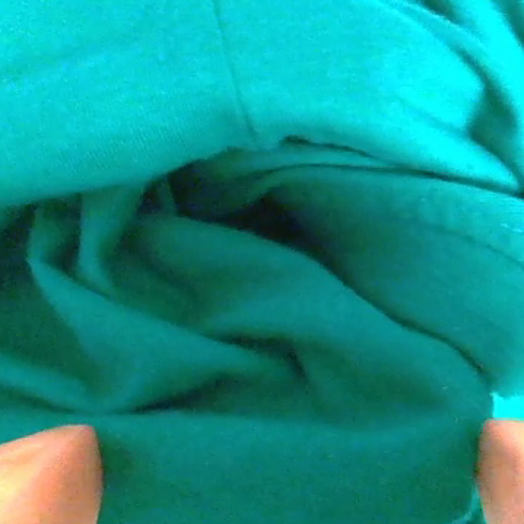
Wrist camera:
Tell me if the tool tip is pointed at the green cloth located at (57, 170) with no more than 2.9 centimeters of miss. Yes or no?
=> No.
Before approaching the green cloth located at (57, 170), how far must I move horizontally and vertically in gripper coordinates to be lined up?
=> 3.8 centimeters to the left, 4.2 centimeters up.
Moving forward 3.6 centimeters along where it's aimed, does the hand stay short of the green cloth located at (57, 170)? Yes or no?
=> No.
